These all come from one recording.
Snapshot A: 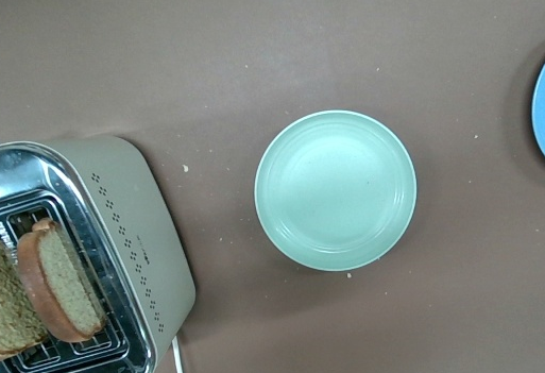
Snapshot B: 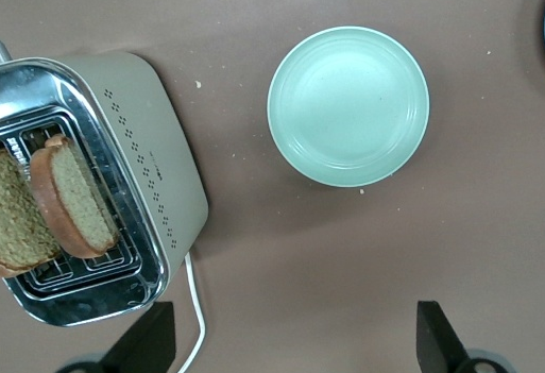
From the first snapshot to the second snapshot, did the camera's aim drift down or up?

Down.

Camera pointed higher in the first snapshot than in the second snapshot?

Yes.

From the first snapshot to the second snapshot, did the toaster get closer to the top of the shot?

Yes.

